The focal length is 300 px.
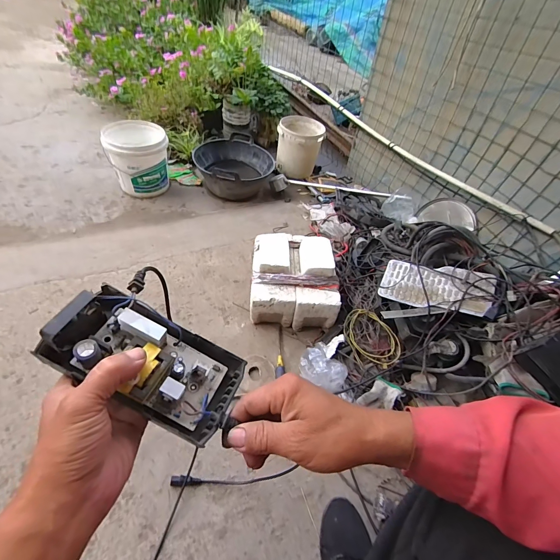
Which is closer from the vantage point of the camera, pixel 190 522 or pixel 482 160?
pixel 190 522

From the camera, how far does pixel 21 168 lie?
4.387ft

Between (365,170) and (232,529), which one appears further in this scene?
(365,170)

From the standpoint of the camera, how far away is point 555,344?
55.0cm

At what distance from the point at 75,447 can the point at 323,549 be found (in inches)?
21.93

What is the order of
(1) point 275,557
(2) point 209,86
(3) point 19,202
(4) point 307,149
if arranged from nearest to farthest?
(1) point 275,557, (3) point 19,202, (4) point 307,149, (2) point 209,86

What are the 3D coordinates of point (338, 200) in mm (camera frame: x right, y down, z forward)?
(239, -324, 1228)

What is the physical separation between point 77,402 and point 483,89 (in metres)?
1.168

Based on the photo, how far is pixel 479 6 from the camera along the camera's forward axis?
0.835 metres

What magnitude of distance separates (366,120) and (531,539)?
1.403 metres

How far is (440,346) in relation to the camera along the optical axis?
0.754 meters

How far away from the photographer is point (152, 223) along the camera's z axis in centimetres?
121.6

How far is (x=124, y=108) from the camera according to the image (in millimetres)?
1770

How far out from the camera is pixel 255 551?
1.837 ft

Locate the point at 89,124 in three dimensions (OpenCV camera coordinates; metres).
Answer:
(-1.036, -0.844, 1.648)

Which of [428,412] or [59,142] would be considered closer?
[428,412]

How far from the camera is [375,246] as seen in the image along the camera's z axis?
106.1cm

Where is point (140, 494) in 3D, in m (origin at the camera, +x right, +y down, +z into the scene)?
(-0.275, 0.421, 0.595)

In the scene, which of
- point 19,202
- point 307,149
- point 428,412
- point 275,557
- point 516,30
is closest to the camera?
point 428,412

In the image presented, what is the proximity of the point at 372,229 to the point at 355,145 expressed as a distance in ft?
1.590

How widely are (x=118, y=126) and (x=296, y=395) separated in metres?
1.411

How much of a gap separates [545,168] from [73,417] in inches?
40.03

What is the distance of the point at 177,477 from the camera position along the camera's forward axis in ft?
1.980
